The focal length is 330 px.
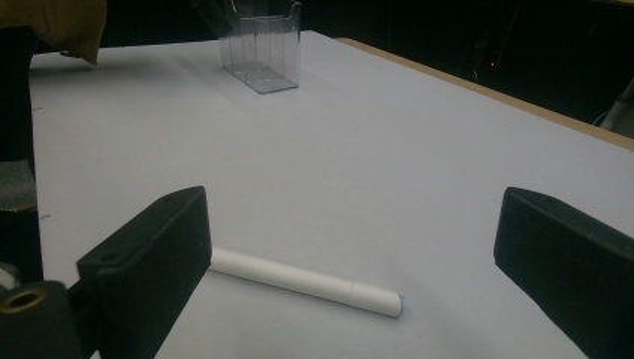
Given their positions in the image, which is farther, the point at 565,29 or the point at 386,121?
the point at 565,29

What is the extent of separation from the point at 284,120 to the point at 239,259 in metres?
0.204

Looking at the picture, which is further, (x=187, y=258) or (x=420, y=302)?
(x=420, y=302)

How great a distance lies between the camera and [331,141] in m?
0.326

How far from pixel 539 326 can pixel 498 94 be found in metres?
0.431

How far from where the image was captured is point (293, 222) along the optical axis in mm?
228

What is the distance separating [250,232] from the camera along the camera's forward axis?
217mm

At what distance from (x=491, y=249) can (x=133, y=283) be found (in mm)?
223

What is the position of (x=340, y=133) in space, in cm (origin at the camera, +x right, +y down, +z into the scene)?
(2.5, -4.7, 33.9)

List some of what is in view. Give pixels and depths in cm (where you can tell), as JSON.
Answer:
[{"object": "stick", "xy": [299, 281], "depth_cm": 17.7}, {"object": "clear box", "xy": [260, 48]}]

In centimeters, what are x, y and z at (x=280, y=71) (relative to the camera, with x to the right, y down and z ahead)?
(-4.6, -13.7, 41.0)

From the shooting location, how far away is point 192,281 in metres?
0.081

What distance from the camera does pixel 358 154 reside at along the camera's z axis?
30.8 cm

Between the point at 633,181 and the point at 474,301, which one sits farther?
the point at 633,181

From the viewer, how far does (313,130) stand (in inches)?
13.44

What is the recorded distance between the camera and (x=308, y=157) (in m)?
0.297

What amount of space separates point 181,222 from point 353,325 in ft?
0.407

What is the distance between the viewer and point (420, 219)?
9.40 inches
